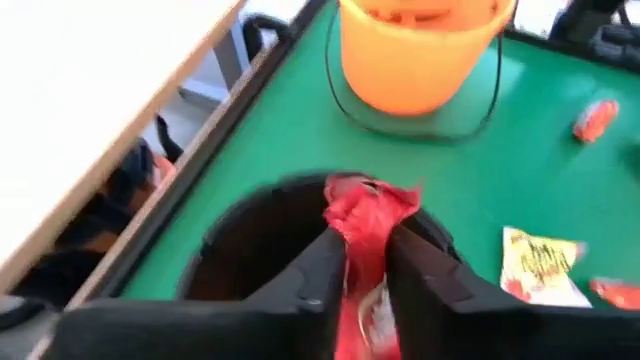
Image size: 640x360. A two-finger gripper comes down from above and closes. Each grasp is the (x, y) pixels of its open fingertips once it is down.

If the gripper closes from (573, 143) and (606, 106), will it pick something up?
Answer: Yes

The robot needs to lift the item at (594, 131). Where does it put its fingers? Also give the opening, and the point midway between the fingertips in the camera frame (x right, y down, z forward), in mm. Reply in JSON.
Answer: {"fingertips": [[570, 111], [609, 136]], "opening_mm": 52, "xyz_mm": [333, -75, 400]}

